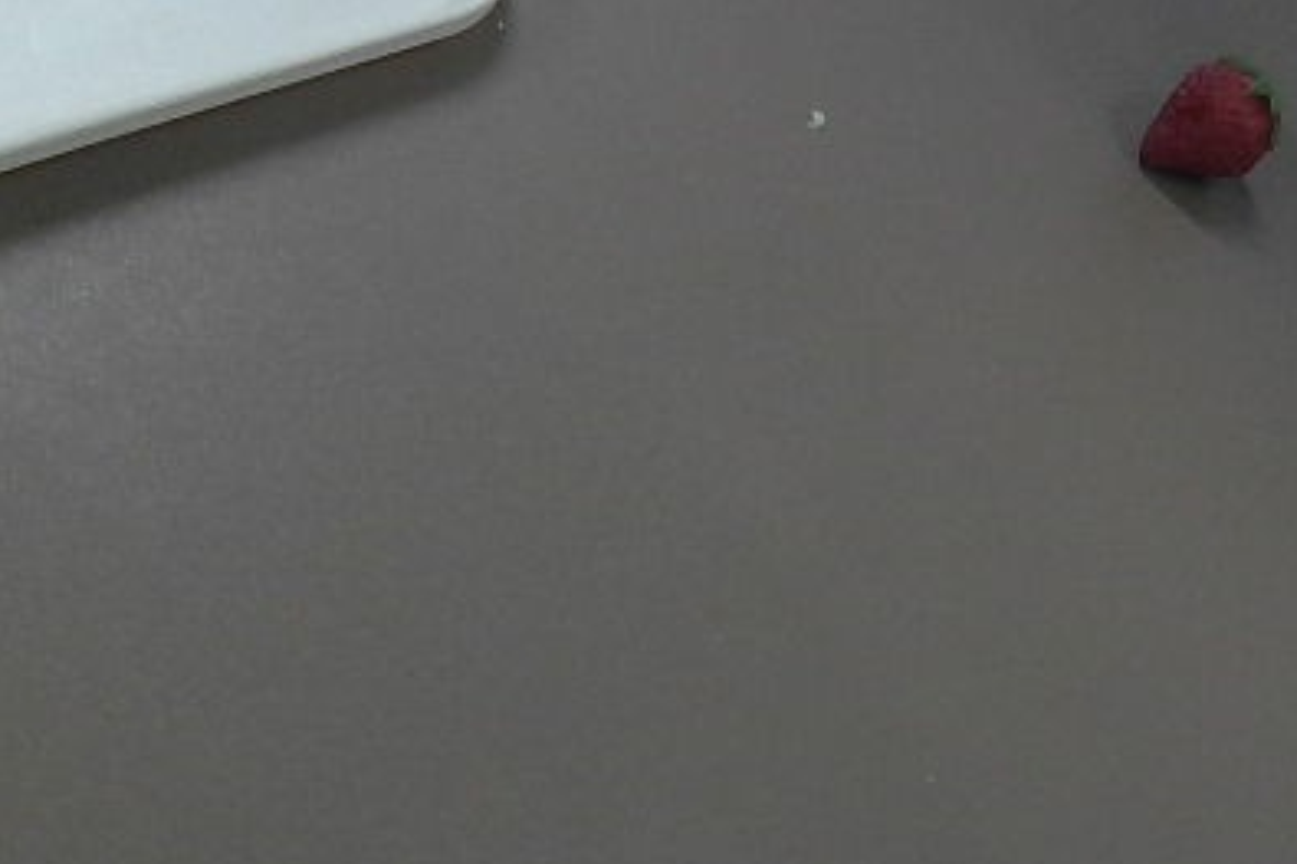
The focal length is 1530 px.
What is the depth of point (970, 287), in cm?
40.5
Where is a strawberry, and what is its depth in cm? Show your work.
Location: (1223, 119)
Endpoints: (1169, 172), (1262, 79)
Span in pixels = √((1262 - 1169)² + (172 - 79)²) = 132 px
Real span ≈ 3.8 cm
Distance from the camera = focal length · real span / span in pixels = 1530 · 3.8 / 132 = 44.0 cm
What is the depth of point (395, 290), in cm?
34.6
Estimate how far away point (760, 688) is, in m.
0.327
